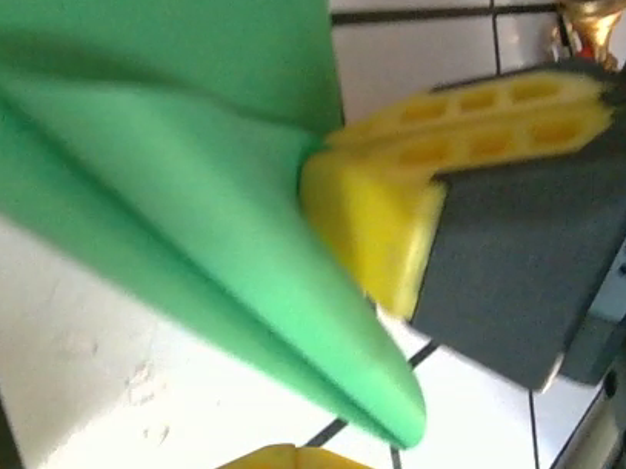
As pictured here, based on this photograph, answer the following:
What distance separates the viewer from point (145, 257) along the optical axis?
0.362 feet

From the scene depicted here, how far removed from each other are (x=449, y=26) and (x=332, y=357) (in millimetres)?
122

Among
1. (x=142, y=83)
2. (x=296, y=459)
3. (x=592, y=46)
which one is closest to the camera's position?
(x=296, y=459)

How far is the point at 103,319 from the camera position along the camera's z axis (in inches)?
4.15

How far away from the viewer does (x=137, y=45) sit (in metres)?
0.110

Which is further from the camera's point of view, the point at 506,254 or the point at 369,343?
the point at 369,343

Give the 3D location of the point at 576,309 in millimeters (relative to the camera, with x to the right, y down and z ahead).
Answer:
(51, 15, 120)

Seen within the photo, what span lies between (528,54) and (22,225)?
0.216m

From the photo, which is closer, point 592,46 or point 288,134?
point 288,134

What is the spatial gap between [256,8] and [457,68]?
0.093 meters

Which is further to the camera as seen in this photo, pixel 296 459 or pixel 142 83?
pixel 142 83

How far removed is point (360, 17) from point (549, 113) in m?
0.061

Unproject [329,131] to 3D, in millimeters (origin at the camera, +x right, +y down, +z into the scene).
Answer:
(4, -25, 152)

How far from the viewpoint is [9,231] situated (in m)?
0.093

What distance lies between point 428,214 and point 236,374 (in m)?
0.053

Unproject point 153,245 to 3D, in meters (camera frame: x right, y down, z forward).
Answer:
(-0.030, 0.002, 0.111)

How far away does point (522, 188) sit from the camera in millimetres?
108

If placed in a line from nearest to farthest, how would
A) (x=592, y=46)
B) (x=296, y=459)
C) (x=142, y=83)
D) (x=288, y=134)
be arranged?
(x=296, y=459), (x=142, y=83), (x=288, y=134), (x=592, y=46)

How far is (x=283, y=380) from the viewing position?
0.139 metres

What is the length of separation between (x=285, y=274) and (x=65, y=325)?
4.1 cm

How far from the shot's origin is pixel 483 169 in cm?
11.3

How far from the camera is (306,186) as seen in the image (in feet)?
0.453

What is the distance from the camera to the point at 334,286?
127 mm
